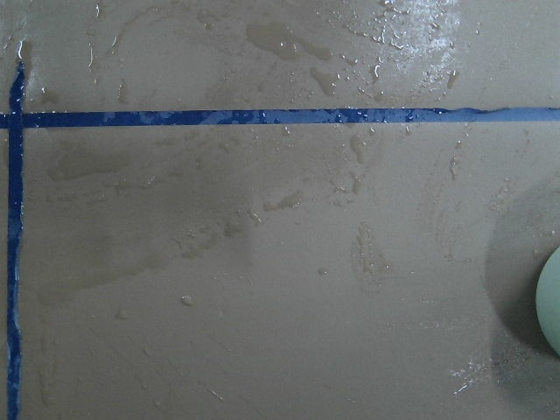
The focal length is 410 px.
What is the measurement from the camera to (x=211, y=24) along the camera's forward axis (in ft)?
0.933

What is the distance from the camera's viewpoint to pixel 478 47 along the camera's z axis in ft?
0.951

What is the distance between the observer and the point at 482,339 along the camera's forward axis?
0.282 metres

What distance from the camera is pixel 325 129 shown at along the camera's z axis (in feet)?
0.933

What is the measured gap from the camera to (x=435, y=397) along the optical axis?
279 mm

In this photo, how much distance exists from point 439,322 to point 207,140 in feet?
0.669

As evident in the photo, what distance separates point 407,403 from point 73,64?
1.075 ft

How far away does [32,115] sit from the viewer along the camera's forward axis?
10.94 inches

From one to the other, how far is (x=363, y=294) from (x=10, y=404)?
249 millimetres

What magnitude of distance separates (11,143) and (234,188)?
15.5cm

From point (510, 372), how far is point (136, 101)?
0.320 m

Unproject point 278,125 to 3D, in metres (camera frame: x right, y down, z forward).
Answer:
(-0.001, -0.060, 0.283)

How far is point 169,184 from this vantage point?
0.916 ft

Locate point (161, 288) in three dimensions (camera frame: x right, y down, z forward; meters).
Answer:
(-0.081, 0.052, 0.276)

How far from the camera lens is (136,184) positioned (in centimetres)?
27.8

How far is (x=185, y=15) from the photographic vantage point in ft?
0.932

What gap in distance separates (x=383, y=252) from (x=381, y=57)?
5.41 inches

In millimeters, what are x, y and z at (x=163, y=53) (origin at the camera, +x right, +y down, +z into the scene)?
(-81, -110, 282)
